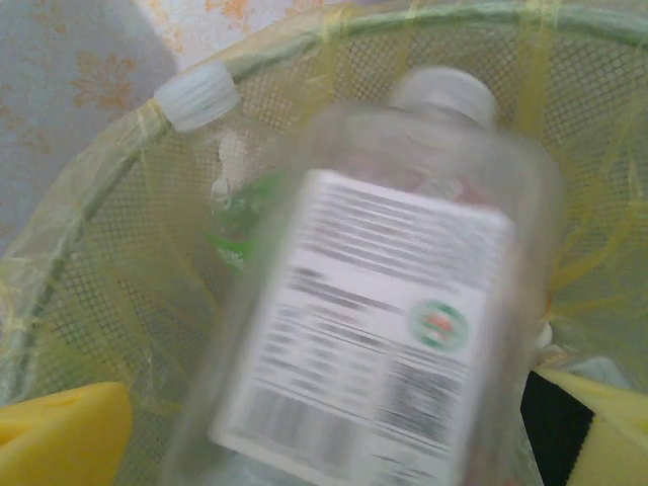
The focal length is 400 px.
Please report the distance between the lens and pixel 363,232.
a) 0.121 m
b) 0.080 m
a) 0.121 m
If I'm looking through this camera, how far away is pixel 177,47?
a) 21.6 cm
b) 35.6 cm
b) 35.6 cm
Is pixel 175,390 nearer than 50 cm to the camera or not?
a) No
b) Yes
b) Yes
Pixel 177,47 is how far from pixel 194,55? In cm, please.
1.8 cm.
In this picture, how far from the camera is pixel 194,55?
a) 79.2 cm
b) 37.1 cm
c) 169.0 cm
b) 37.1 cm
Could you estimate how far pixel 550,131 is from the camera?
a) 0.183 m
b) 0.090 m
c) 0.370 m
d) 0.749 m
a) 0.183 m
